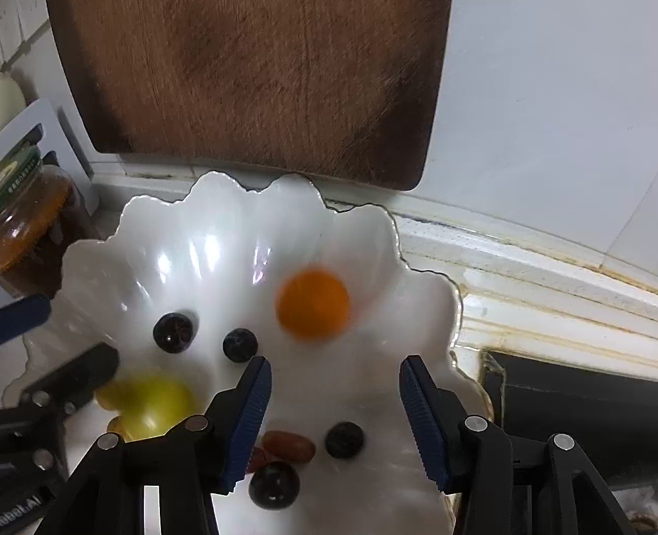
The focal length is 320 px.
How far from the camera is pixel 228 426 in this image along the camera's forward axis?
76 millimetres

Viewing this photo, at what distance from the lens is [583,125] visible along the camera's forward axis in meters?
0.113

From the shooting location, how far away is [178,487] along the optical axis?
51mm

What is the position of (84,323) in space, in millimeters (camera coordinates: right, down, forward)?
(-181, 40, 179)

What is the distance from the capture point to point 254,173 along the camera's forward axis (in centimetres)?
21.8

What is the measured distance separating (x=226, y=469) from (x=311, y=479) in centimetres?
10.7

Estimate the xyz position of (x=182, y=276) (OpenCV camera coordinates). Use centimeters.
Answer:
(-10.8, 0.6, 21.6)

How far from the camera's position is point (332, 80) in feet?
0.394

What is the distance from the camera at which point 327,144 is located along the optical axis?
0.485 ft

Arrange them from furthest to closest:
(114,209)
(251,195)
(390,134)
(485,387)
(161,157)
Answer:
(114,209)
(161,157)
(251,195)
(485,387)
(390,134)

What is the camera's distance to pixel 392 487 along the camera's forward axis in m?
0.125

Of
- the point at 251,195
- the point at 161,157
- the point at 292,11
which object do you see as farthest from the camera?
the point at 161,157

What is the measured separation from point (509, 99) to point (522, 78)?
15 mm

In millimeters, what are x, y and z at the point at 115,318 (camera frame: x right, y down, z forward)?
(-161, 37, 196)

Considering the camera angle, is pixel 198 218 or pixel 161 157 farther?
pixel 161 157

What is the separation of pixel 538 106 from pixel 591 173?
0.054 meters

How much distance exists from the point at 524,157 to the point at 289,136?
13.0 cm

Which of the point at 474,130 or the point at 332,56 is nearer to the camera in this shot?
the point at 332,56

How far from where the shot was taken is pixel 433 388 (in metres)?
0.092

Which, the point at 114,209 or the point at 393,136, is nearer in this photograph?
the point at 393,136

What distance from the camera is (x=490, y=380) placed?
0.178 meters

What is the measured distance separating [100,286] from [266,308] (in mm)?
130

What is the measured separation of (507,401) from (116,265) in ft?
0.947
